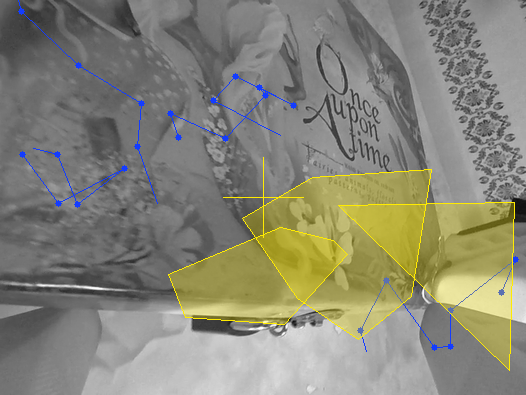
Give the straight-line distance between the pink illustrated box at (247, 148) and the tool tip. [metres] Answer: 0.050 metres
